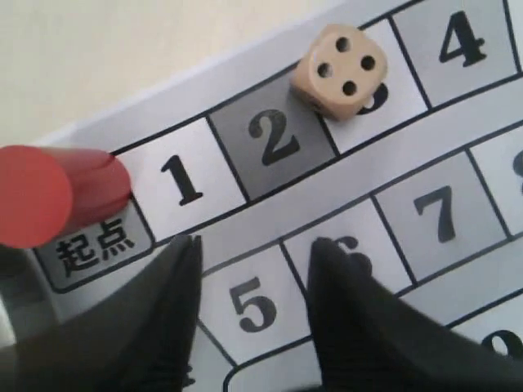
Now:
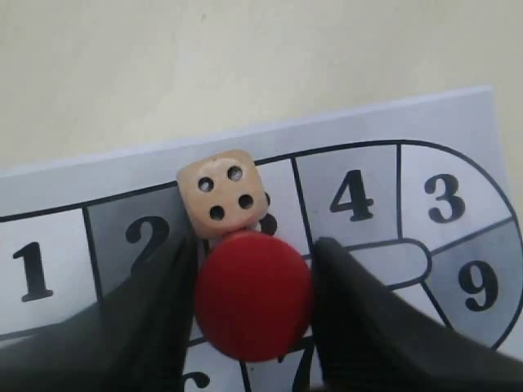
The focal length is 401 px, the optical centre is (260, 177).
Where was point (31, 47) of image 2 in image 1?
out of view
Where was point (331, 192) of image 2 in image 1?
[437, 42]
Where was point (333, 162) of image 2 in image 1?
[434, 10]
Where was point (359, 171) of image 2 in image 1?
[462, 13]
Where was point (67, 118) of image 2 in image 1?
[169, 38]
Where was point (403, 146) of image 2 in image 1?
out of view
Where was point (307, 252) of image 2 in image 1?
[425, 109]
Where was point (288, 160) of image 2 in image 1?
[386, 20]
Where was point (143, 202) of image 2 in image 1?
[256, 98]
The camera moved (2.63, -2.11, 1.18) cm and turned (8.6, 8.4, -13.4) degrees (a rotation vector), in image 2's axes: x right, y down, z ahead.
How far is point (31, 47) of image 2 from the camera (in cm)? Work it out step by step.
Match in image 1: out of view, so can't triangulate
Depth ≈ 17.2 cm
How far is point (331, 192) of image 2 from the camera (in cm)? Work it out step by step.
Match in image 1: (437, 42)
Lens distortion: small
Without the rotation = (437, 42) rotated by (-8.6, -8.4, 13.4) degrees = (384, 145)
Shift in x = 384 - 331 = 53 px
Pixels from centre = 384 - 260 = 124 px
Depth = (focal length × move right - pixels from centre × move ahead) / shift = (401 × 2.63 - 124 × 1.18) / 53 = (1054.63 - 146.32) / 53 = 908.31 / 53 = 17.1 cm
